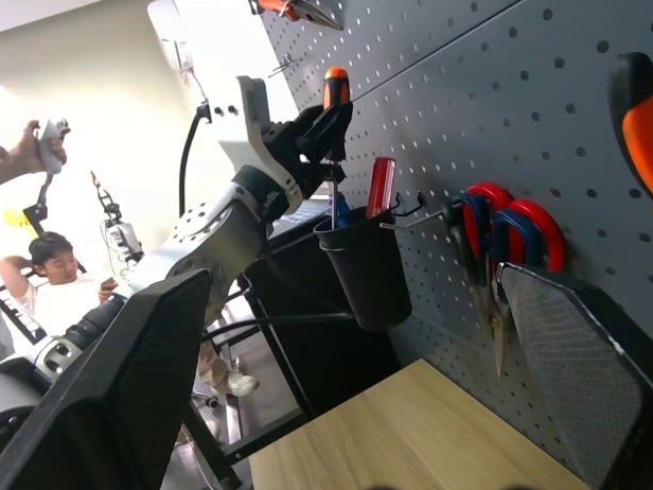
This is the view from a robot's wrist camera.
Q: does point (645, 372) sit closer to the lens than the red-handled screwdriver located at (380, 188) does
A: yep
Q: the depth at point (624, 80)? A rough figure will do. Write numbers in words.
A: thirteen centimetres
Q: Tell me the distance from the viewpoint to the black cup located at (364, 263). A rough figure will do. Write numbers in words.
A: forty centimetres
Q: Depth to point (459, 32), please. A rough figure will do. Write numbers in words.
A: twenty-six centimetres
